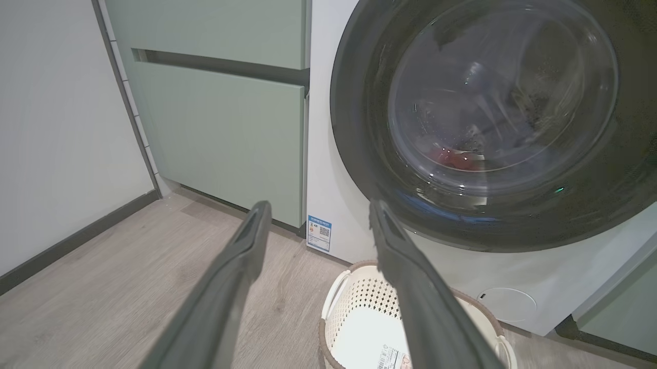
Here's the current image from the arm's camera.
farther target (the surface at (121,344), the surface at (171,108))	The surface at (171,108)
the surface at (257,321) camera range	578 millimeters
nearest to cam (the surface at (207,253)|the surface at (163,69))	The surface at (163,69)
